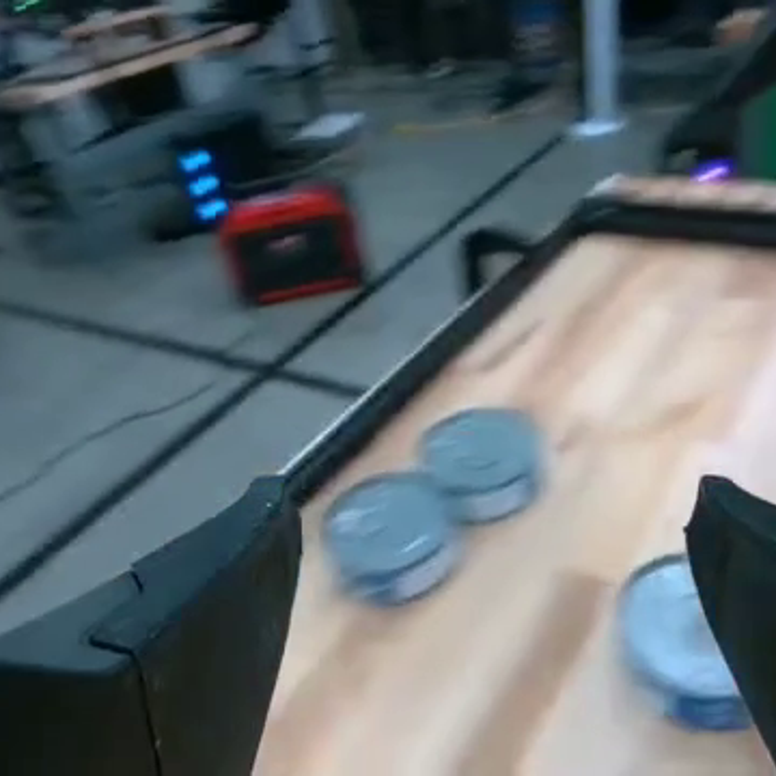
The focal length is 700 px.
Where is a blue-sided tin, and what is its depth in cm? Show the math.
Location: (673, 656)
Opposite edges: (640, 569), (704, 728)
Span in the image = sqrt((704 - 640)**2 + (728 - 569)**2) = 171 px
True span ~ 8.5 cm
Distance from the camera = focal length * true span / span in the image = 700 * 8.5 / 171 = 34.8 cm
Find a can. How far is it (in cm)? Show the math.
Location: (481, 449)
Opposite edges: (430, 473), (539, 455)
Span in the image = sqrt((539 - 430)**2 + (473 - 455)**2) = 110 px
True span ~ 7.7 cm
Distance from the camera = focal length * true span / span in the image = 700 * 7.7 / 110 = 49.0 cm
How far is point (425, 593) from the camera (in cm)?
44.4
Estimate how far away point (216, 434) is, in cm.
217.9
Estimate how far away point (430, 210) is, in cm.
341.7
